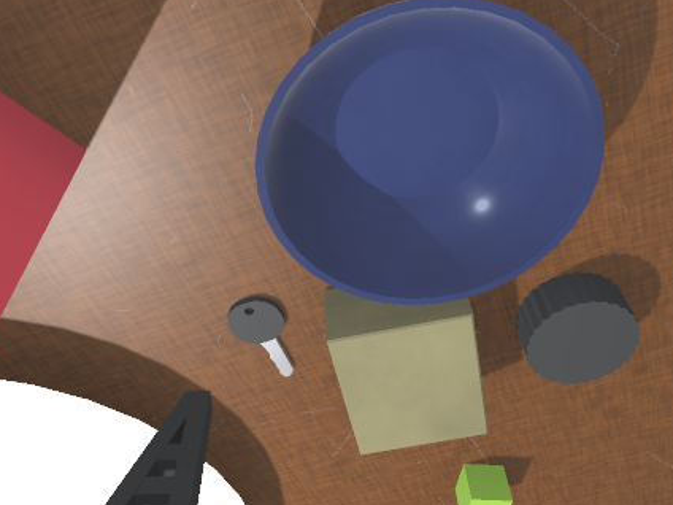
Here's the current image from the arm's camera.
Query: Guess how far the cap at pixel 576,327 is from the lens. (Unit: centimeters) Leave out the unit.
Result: 28.1
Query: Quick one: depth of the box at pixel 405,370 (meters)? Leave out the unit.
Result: 0.274
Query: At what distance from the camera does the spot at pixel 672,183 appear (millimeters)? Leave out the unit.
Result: 265
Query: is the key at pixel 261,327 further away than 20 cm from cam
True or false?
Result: True.
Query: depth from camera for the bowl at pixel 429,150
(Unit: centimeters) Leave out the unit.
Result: 24.8
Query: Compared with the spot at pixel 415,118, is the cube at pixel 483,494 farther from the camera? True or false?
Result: True.
